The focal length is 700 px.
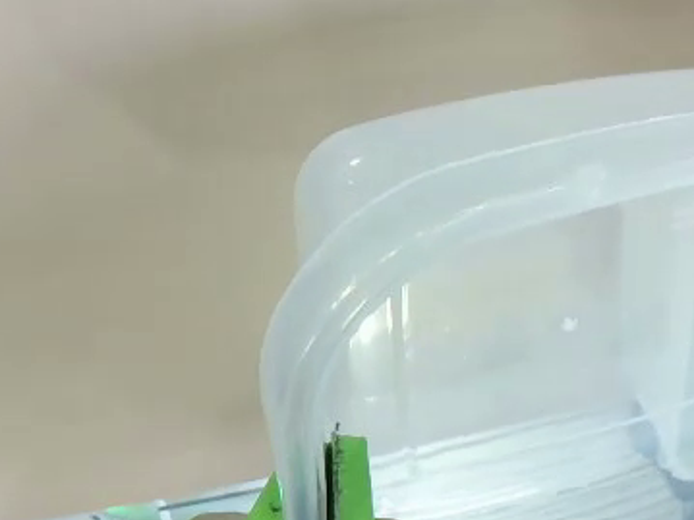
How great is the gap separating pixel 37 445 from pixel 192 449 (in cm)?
10.1

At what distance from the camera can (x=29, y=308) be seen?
0.367 meters

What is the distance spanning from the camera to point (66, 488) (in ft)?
1.389

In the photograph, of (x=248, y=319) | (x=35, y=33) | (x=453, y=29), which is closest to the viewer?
(x=35, y=33)

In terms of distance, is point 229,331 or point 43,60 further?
point 229,331

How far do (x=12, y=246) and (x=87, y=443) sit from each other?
14.0cm

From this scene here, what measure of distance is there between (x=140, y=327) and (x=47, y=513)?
16.8 centimetres

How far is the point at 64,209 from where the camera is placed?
348 mm

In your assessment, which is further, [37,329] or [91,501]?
[91,501]

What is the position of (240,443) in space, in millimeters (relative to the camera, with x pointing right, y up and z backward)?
(-67, -117, -432)

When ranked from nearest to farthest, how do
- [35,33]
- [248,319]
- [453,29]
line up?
[35,33]
[453,29]
[248,319]

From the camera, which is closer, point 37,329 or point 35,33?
point 35,33

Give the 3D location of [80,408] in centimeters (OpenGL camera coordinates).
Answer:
(-16.2, -9.0, -40.0)

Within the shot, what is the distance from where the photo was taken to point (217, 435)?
16.80 inches

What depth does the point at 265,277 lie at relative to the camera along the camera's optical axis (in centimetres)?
38.7

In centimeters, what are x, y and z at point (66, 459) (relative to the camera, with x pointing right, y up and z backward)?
(-18.0, -12.7, -41.3)

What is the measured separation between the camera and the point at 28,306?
14.42 inches

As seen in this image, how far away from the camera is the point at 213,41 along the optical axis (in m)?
0.330

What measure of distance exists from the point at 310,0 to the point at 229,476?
0.300m

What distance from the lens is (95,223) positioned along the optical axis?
1.165ft

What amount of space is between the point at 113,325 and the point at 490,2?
0.893ft

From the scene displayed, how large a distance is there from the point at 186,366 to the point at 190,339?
0.019m

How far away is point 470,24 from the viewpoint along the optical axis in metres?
0.351
